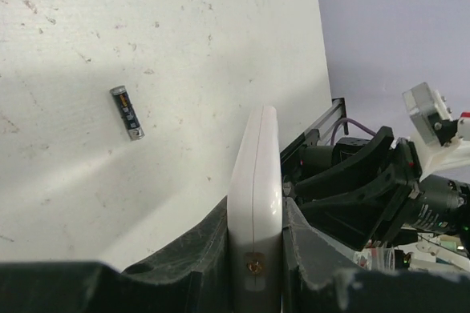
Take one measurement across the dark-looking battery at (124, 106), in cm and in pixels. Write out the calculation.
Real size ≈ 4.2 cm
Endpoints: (116, 87), (139, 139)
Apparent size = √((139 − 116)² + (139 − 87)²) = 57 px
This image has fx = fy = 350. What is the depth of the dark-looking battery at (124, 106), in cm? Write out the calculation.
Depth = focal length × real size ÷ apparent size = 350 × 4.2 ÷ 57 = 25.8 cm
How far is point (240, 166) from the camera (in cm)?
11.3
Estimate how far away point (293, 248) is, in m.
0.09
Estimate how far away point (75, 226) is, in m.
0.23
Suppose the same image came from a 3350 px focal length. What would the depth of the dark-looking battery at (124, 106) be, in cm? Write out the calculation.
Depth = focal length × real size ÷ apparent size = 3350 × 4.2 ÷ 57 = 246.8 cm
